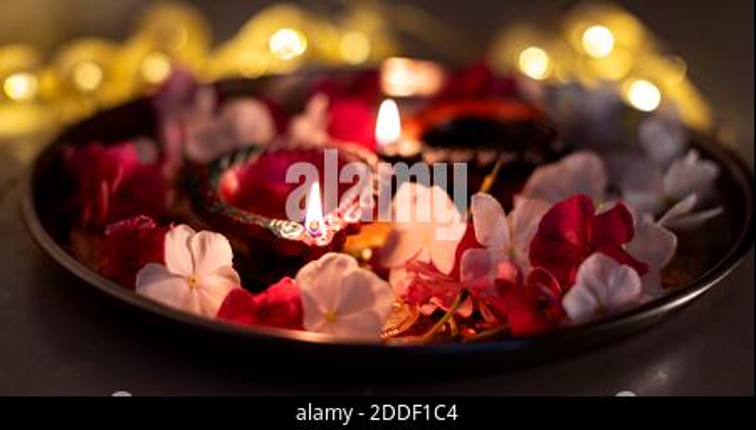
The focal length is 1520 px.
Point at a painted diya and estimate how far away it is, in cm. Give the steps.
Pixel: (278, 192)
Opposite edges: (194, 210), (373, 194)
Span in pixels = sqrt((373 - 194)^2 + (210 - 194)^2) = 180 px
Physical span ≈ 6.3 cm
Depth = focal length * physical span / span in pixels = 1520 * 6.3 / 180 = 53.2 cm
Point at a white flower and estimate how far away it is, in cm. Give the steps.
Pixel: (190, 272)
Opposite edges: (136, 291), (232, 257)
Span in pixels = sqrt((232 - 136)^2 + (291 - 257)^2) = 102 px
Physical span ≈ 3.3 cm
Depth = focal length * physical span / span in pixels = 1520 * 3.3 / 102 = 49.2 cm
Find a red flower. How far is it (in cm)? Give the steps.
Pixel: (582, 237)
Opposite edges: (531, 247), (632, 229)
Span in pixels = sqrt((632 - 531)^2 + (247 - 229)^2) = 103 px
Physical span ≈ 3.4 cm
Depth = focal length * physical span / span in pixels = 1520 * 3.4 / 103 = 50.2 cm
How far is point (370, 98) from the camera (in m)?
0.686
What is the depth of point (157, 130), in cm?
65.4
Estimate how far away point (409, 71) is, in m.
0.710
